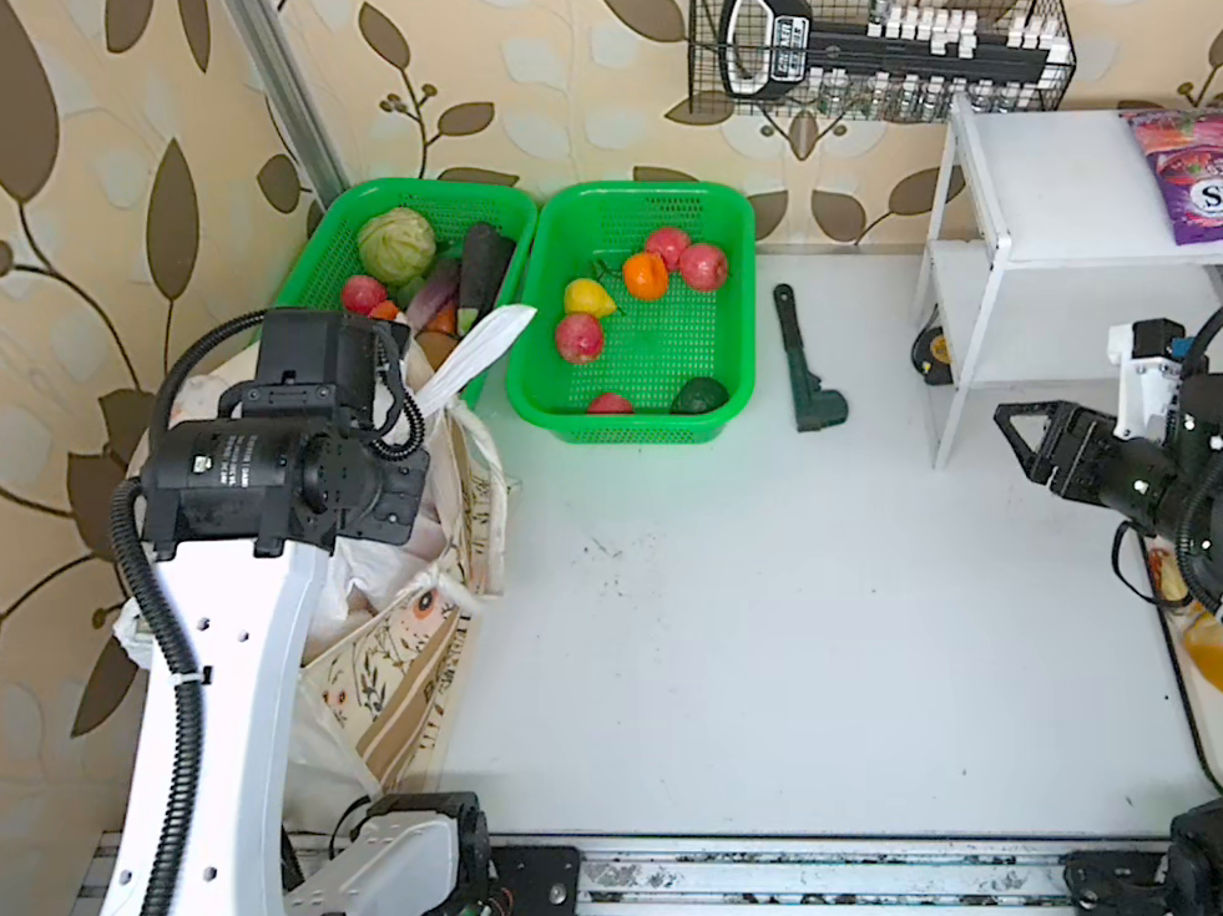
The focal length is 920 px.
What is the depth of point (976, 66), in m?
0.833
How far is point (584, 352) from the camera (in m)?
1.071
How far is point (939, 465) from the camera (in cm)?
100.2
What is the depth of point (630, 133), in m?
1.126
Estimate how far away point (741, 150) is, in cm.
114.4
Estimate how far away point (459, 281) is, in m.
1.099
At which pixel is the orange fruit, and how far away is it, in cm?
(647, 278), 113.6 cm
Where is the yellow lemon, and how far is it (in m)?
(584, 297), 1.110 m
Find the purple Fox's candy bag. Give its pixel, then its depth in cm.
(1219, 173), 78.8 cm
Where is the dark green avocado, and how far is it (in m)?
(696, 398), 0.991 m
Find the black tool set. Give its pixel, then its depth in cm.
(772, 41), 84.7 cm
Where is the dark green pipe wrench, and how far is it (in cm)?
(818, 406), 105.3 cm
